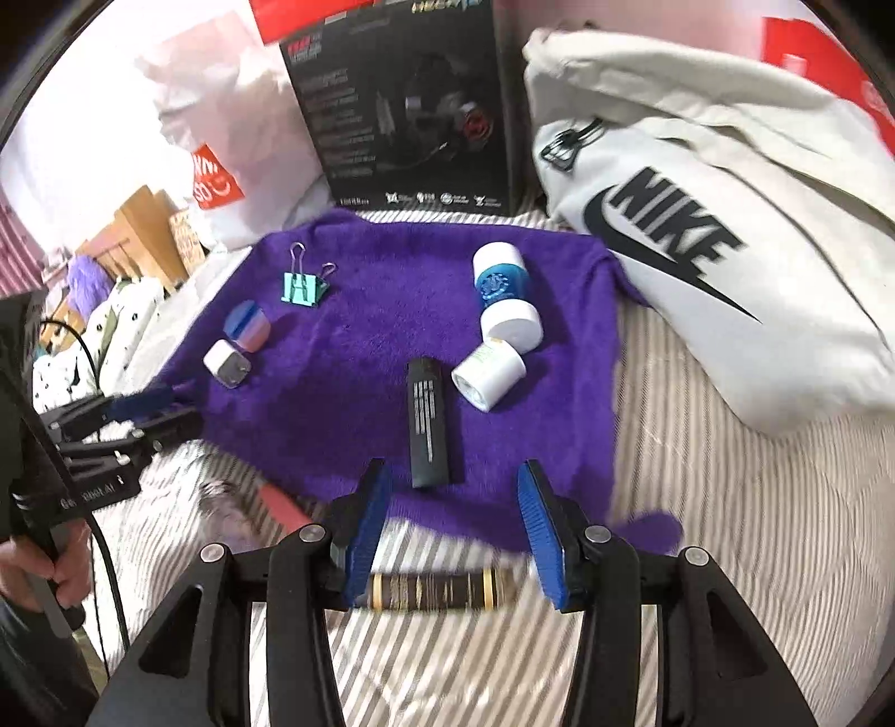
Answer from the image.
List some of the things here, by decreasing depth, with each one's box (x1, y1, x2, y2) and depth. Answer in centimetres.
teal binder clip: [281, 242, 337, 307]; 26.7 cm
blue pink round container: [224, 300, 271, 353]; 23.5 cm
small white square object: [203, 339, 251, 389]; 22.5 cm
purple cloth: [157, 210, 640, 551]; 21.9 cm
red plastic object: [259, 483, 312, 534]; 17.4 cm
black rectangular box: [407, 357, 450, 488]; 17.3 cm
black gold striped tube: [355, 568, 514, 611]; 14.1 cm

